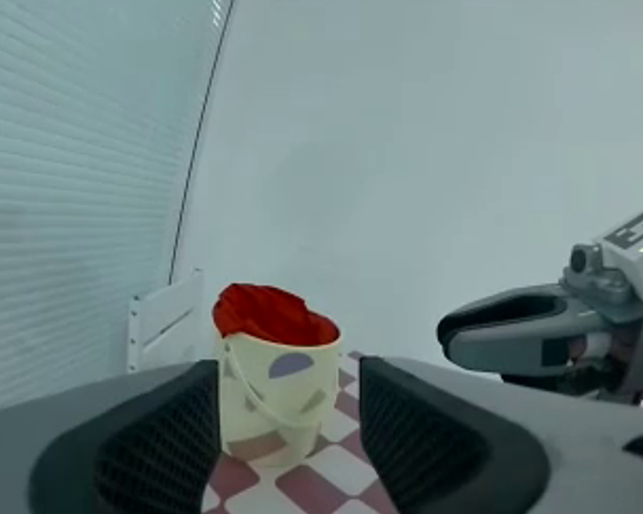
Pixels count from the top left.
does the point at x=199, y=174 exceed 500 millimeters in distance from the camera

yep

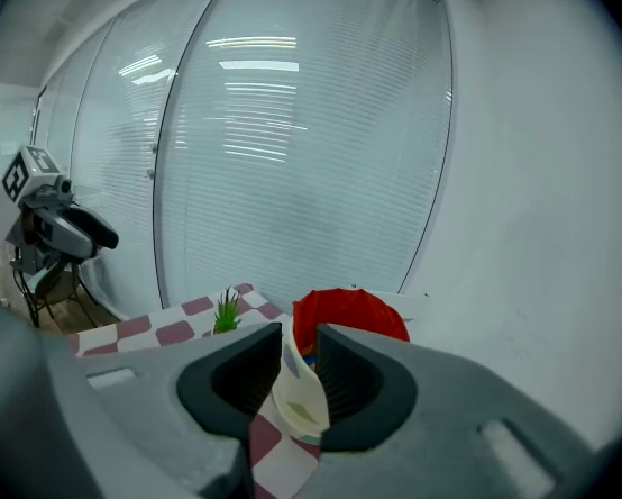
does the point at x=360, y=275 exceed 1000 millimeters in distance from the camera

nope

